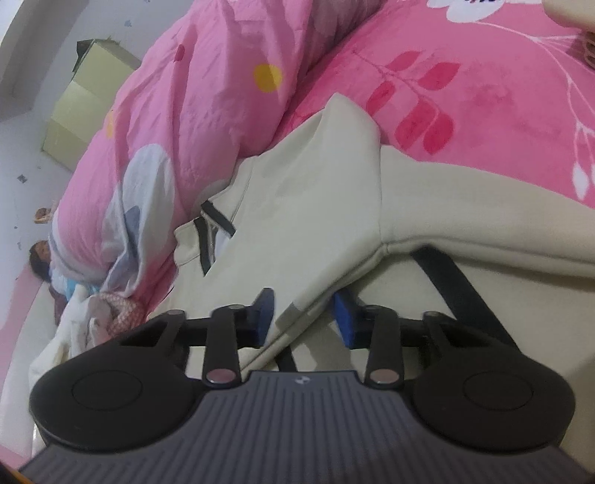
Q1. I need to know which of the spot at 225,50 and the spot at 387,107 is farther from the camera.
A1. The spot at 225,50.

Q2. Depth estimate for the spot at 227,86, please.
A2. 35.6 cm.

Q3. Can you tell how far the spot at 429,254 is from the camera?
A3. 12.1 cm.

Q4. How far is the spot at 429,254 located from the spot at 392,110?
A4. 18.0 cm.

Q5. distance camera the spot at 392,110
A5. 24.3 cm.

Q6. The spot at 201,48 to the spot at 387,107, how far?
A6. 33.4 cm.

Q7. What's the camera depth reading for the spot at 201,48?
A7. 37.0 cm.

